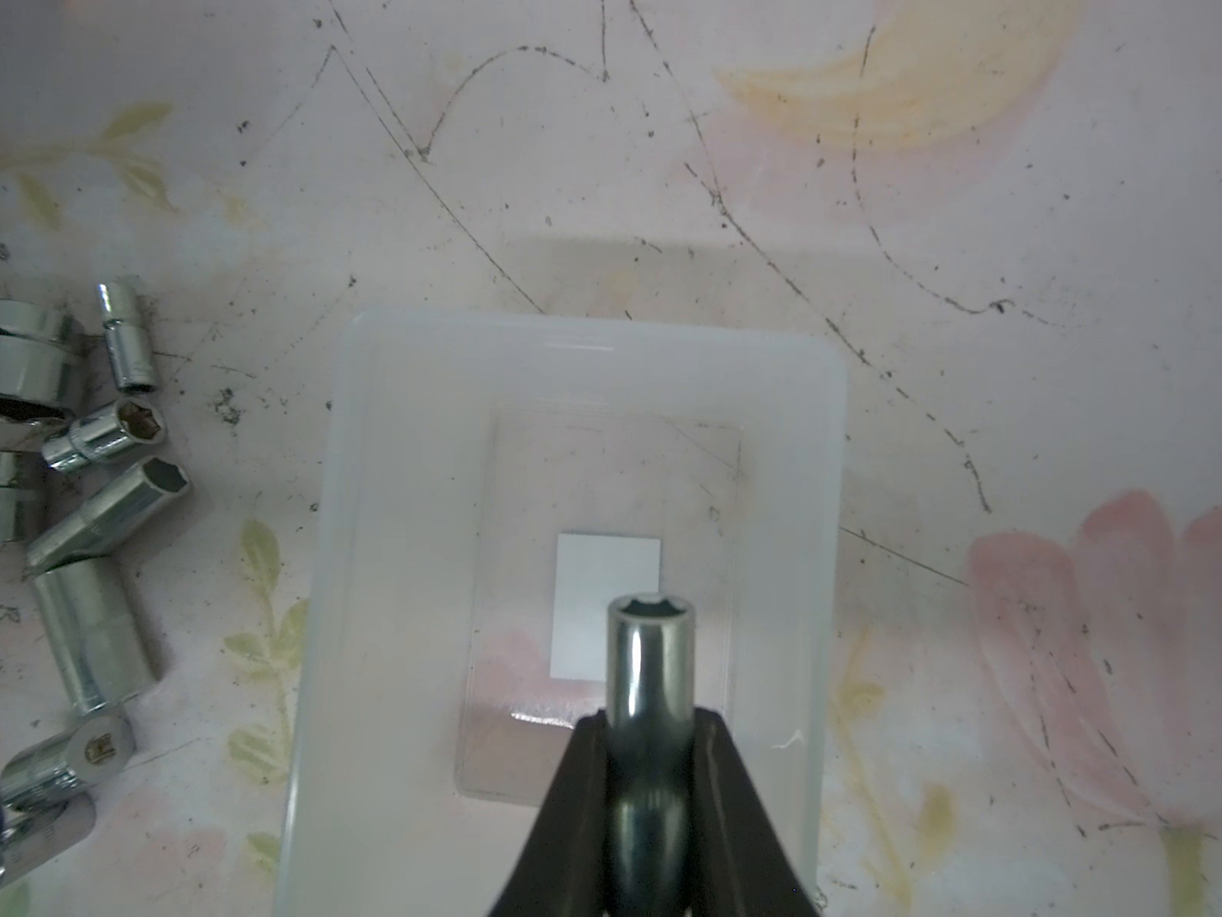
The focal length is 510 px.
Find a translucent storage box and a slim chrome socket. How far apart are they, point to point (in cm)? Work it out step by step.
Translucent storage box: at (535, 444), depth ≈ 18.0 cm
Slim chrome socket: at (56, 769), depth ≈ 16.6 cm
Gap in the image plane ≈ 18.1 cm
Depth gap = 18.0 - 16.6 = 1.4 cm
Total distance = √(gap in the image plane² + depth gap²) = √(18.1² + 1.4²) = 18.2 cm
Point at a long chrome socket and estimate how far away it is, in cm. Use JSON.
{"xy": [153, 482], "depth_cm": 17.5}
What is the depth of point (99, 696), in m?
0.168
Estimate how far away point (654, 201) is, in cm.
18.5
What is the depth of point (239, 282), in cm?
19.2
